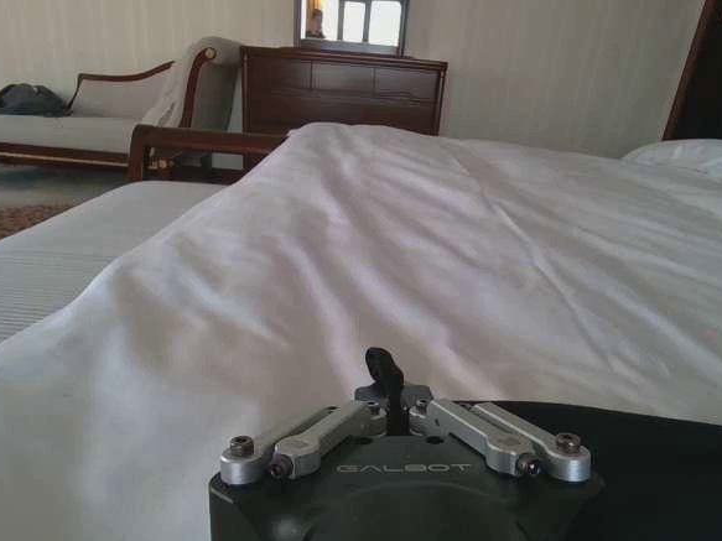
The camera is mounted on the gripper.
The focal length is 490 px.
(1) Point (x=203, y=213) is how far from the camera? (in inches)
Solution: ~22.9 in
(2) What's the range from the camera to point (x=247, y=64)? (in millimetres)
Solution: ~2795 mm
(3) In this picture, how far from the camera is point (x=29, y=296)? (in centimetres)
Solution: ~69.8 cm
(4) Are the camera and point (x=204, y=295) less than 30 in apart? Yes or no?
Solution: yes
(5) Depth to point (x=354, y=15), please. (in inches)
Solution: ~121.5 in
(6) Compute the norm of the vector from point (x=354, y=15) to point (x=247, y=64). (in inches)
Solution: ~31.5 in
